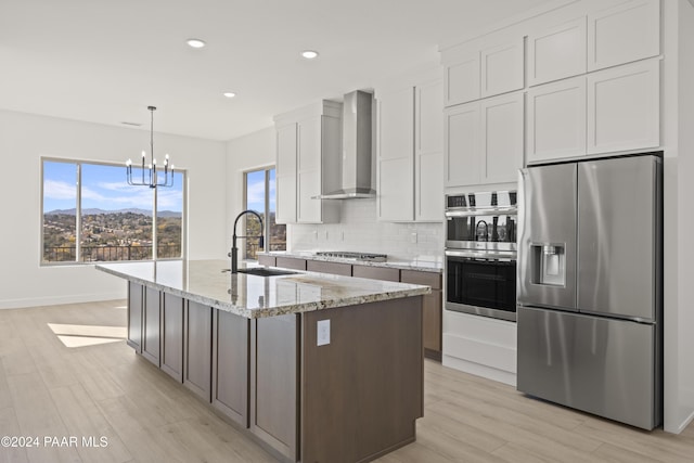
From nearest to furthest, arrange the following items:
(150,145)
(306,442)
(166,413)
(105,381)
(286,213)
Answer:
(306,442)
(166,413)
(105,381)
(286,213)
(150,145)

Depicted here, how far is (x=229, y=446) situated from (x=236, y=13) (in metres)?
3.01

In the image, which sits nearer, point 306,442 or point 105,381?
point 306,442

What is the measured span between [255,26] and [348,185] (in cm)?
220

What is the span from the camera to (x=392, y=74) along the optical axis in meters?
4.86

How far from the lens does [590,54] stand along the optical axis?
3061 mm

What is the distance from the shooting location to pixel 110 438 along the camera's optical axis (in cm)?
262

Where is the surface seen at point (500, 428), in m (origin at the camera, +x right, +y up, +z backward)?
(0.92, -1.18, -2.77)

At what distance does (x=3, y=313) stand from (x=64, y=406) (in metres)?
4.01

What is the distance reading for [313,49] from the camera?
4230 mm

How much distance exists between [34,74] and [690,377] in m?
6.39

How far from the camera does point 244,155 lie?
809 centimetres

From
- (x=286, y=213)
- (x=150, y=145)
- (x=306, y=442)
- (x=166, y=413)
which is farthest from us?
(x=150, y=145)

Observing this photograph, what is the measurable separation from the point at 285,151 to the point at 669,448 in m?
5.32

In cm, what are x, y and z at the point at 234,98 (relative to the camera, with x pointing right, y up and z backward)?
(-140, 167, -576)

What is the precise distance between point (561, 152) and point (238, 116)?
15.7 ft

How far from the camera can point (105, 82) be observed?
518 cm

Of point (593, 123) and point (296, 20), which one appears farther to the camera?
point (296, 20)

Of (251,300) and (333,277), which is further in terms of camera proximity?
(333,277)

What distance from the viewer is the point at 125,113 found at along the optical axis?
650cm

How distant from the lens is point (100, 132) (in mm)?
7211

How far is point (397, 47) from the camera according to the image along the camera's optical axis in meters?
4.16

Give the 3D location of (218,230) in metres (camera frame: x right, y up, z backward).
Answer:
(-2.38, 0.02, -8.55)
